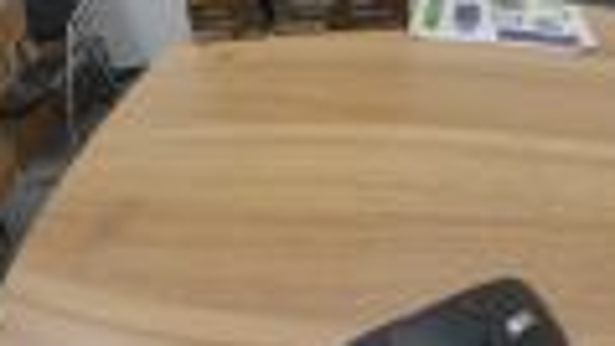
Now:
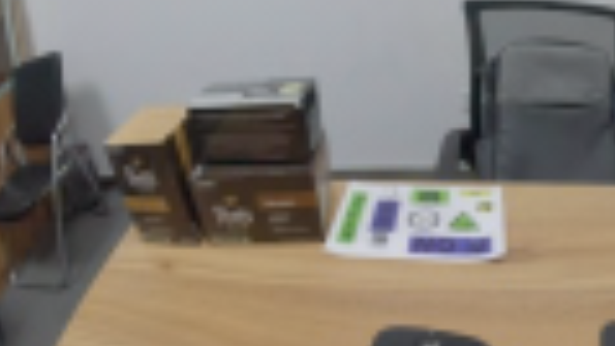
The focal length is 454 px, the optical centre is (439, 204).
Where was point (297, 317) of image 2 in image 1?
[387, 83]
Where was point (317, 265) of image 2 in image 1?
[403, 45]
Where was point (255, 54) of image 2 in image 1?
out of view
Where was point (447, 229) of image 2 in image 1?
[532, 26]
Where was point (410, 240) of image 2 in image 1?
[498, 31]
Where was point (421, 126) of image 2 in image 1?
hidden
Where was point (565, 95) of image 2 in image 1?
out of view
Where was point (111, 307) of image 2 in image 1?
[157, 98]
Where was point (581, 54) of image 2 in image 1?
out of view
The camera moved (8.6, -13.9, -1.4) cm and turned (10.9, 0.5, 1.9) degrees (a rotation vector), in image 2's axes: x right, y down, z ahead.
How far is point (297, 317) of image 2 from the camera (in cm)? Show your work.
In image 1: (387, 83)
Lens distortion: too large to triangulate
Estimated depth ~ 41.3 cm
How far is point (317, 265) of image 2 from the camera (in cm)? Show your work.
In image 1: (403, 45)
Lens distortion: too large to triangulate
Estimated depth ~ 47.3 cm
